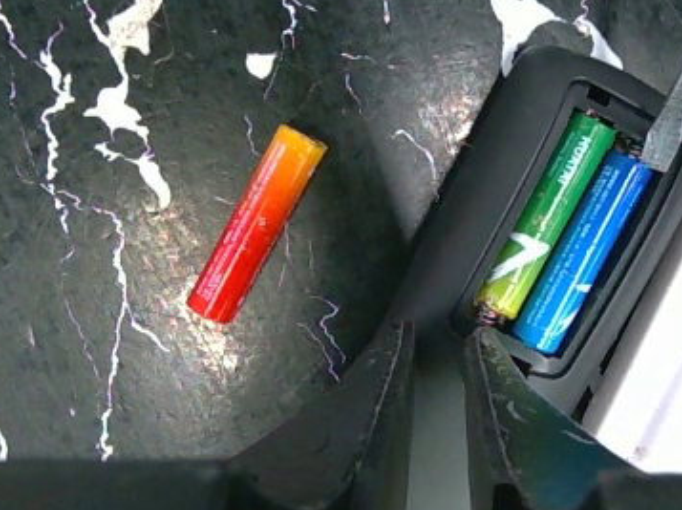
Q1. With 12 o'clock as straight ahead, which is closer to the direction of the black remote for a viewer in front of the camera looking back at it: 3 o'clock or 9 o'clock?
A1. 9 o'clock

Q2. With left and right reversed by mistake, which of the blue battery @ column 589, row 251 or the red-orange battery @ column 256, row 222 would be picked as 'the one on the right'?
A2. the red-orange battery

Q3. Sweeping a vertical line from the image's left edge toward its right, would it reach the black remote before the red-orange battery @ column 256, row 222?
A3. no

